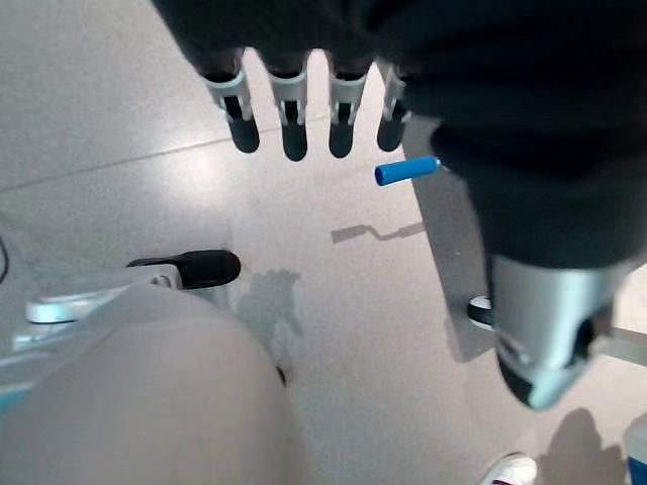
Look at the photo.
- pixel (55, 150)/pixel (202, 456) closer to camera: Pixel (202, 456).
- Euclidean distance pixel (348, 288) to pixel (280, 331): 0.171 meters.
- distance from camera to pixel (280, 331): 0.644 meters.
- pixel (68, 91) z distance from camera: 0.542 meters.
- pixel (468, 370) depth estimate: 0.788 meters.
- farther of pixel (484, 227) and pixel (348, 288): Pixel (348, 288).
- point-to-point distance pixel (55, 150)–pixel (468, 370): 0.971 meters.
